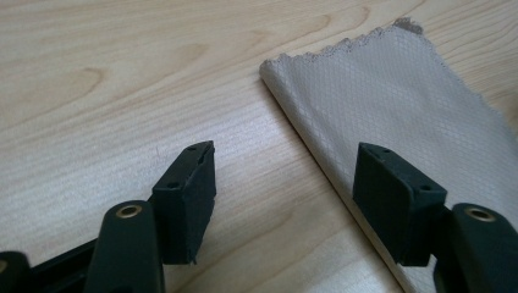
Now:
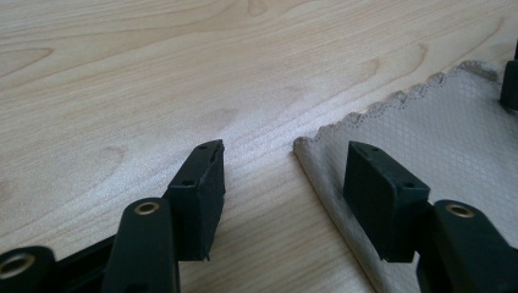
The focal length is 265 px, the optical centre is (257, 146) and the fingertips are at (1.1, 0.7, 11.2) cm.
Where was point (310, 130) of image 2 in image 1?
[273, 56]
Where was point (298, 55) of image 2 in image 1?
[262, 7]
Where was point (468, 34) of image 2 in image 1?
[401, 3]
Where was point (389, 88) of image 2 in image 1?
[338, 37]
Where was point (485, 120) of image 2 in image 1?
[417, 65]
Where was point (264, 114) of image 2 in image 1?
[233, 50]
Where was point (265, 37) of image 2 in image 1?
out of view
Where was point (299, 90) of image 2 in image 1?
[263, 34]
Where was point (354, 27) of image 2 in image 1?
out of view
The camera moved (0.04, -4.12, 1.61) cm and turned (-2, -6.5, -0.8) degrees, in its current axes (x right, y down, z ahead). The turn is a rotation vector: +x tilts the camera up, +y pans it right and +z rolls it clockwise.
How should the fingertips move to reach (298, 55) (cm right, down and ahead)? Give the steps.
In image 1: (262, 7)
Lens distortion: small
With the camera's turn undone = (262, 7) rotated by (2, 6.5, 0.8) degrees = (295, -6)
Disparity in y = -6 - 55 = -61 px
Pixels from centre = -6 - 146 = -152 px
Depth = (focal length * move down - pixels from centre * move ahead) / disparity = (265 * (-4.12) - (-152) * 1.61) / (-61) = (-1091.8 - (-244.72)) / (-61) = -847.08 / (-61) = 13.9 cm
Right of the camera = (x - centre x) * depth / focal length = (298 - 257) * 13.9 / 265 = 2.2 cm
Down from the camera = (y - centre y) * depth / focal length = (55 - 146) * 13.9 / 265 = -4.8 cm
From the fingertips = (right, down, depth) - fingertips = (2.2, -4.8, 13.9) - (1.1, 0.7, 11.2) = (1.1, -5.5, 2.7) cm
Would the fingertips close on that exact spot? no
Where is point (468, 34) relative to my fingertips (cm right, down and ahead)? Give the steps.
In image 1: (401, 3)
Lens distortion: small
With the camera's turn undone = (401, 3) rotated by (2, 6.5, 0.8) degrees = (449, -18)
Disparity in y = -18 - 34 = -52 px
Pixels from centre = -18 - 146 = -164 px
Depth = (focal length * move down - pixels from centre * move ahead) / disparity = (265 * (-4.12) - (-164) * 1.61) / (-52) = (-1091.8 - (-264.04)) / (-52) = -827.76 / (-52) = 15.9 cm
Right of the camera ≈ 12.8 cm
Down from the camera ≈ -6.8 cm
From the fingertips = (right, down, depth) - fingertips = (12.8, -6.8, 15.9) - (1.1, 0.7, 11.2) = (11.7, -7.5, 4.7) cm
Would the fingertips close on that exact spot? no
